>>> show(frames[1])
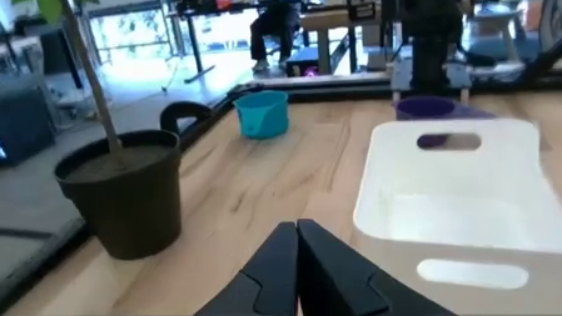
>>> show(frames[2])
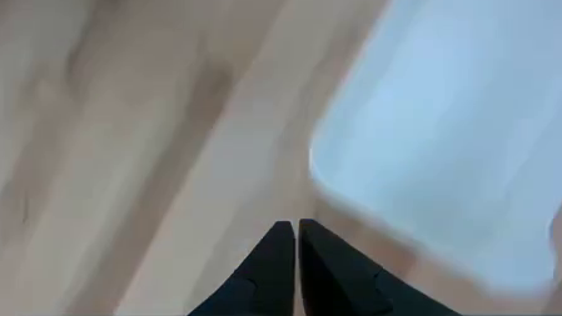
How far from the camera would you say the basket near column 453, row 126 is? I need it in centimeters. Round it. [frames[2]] 29 cm.
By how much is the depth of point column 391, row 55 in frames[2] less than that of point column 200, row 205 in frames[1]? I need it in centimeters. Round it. 18 cm.
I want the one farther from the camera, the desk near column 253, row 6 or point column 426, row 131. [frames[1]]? The desk near column 253, row 6.
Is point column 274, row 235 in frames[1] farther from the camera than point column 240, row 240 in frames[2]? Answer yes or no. No.
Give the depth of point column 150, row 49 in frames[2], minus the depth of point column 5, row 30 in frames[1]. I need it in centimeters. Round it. -315 cm.
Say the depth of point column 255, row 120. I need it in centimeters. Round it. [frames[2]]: 30 cm.
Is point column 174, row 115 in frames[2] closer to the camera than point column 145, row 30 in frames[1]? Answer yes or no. Yes.
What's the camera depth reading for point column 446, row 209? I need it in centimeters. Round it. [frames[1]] 40 cm.
